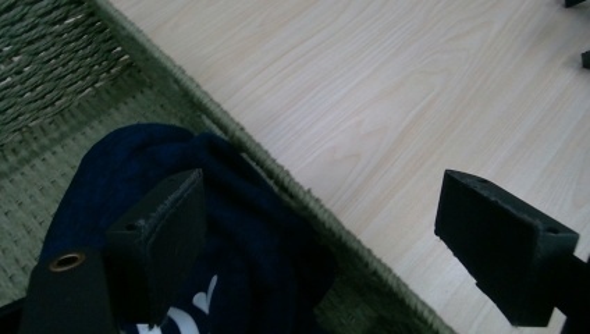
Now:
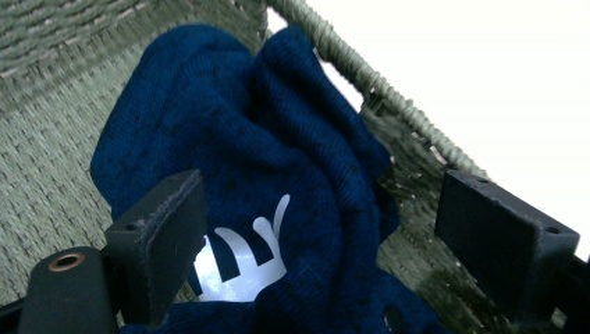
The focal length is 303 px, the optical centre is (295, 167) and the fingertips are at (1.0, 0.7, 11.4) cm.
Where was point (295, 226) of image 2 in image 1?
[218, 309]
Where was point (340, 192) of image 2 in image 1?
[255, 275]
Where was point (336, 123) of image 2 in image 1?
[253, 210]
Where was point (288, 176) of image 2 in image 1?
[218, 257]
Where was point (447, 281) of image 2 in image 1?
[391, 326]
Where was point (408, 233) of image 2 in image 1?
[352, 281]
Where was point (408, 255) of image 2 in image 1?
[354, 303]
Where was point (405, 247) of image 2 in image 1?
[351, 294]
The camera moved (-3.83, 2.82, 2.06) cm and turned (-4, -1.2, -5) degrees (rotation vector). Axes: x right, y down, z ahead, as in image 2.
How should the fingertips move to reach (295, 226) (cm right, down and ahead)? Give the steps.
In image 1: (218, 309)
Lens distortion: small
Corrected for the turn = (218, 309) rotated by (4, 1.2, 5) degrees = (216, 277)
Disparity in x = 216 - 295 = -79 px
Pixels from centre = 216 - 295 = -79 px
Depth = (focal length * move right - pixels from centre * move ahead) / disparity = (303 * (-3.83) - (-79) * 2.06) / (-79) = (-1160.49 - (-162.74)) / (-79) = -997.75 / (-79) = 12.6 cm
Right of the camera = (x - centre x) * depth / focal length = (295 - 295) * 12.6 / 303 = 0.0 cm
Down from the camera = (y - centre y) * depth / focal length = (226 - 167) * 12.6 / 303 = 2.5 cm
Offset = (right, down, depth) - fingertips = (0.0, 2.5, 12.6) - (1.0, 0.7, 11.4) = (-1.0, 1.8, 1.2) cm
Between the fingers? no
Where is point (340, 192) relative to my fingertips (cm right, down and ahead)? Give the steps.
In image 1: (255, 275)
Lens distortion: small
Corrected for the turn = (255, 275) rotated by (4, 1.2, 5) degrees = (254, 248)
Disparity in x = 254 - 340 = -86 px
Pixels from centre = 254 - 295 = -41 px
Depth = (focal length * move right - pixels from centre * move ahead) / disparity = (303 * (-3.83) - (-41) * 2.06) / (-86) = (-1160.49 - (-84.46)) / (-86) = -1076.03 / (-86) = 12.5 cm
Right of the camera = (x - centre x) * depth / focal length = (340 - 295) * 12.5 / 303 = 1.9 cm
Down from the camera = (y - centre y) * depth / focal length = (192 - 167) * 12.5 / 303 = 1.0 cm
Offset = (right, down, depth) - fingertips = (1.9, 1.0, 12.5) - (1.0, 0.7, 11.4) = (0.9, 0.3, 1.1) cm
Between the fingers? maybe
